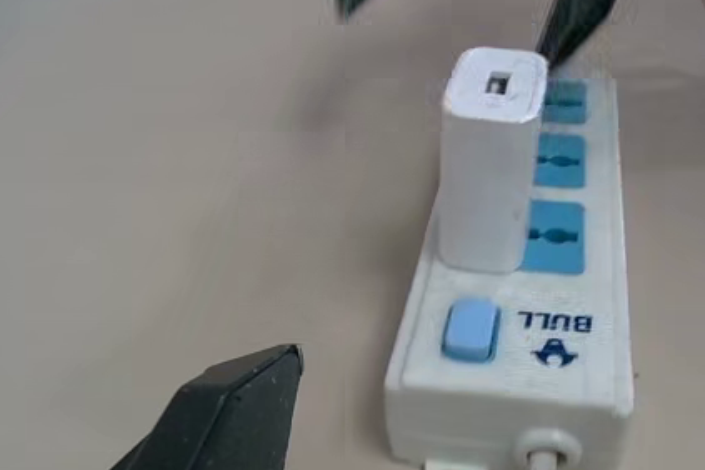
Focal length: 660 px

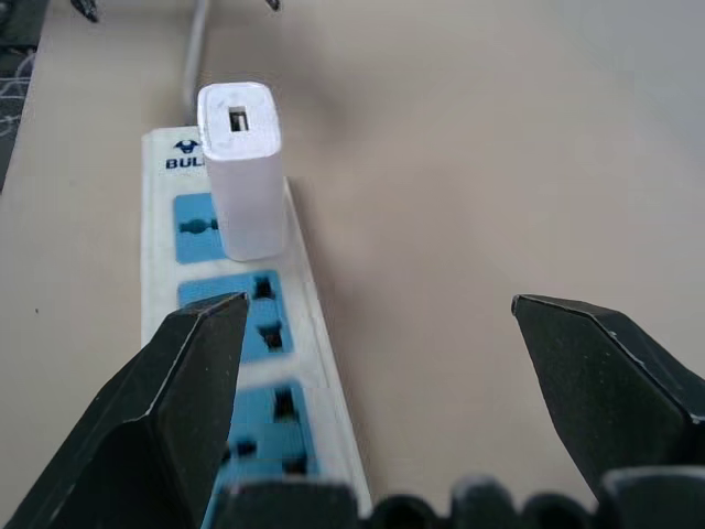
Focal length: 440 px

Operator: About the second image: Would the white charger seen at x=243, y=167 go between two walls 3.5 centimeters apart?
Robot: yep
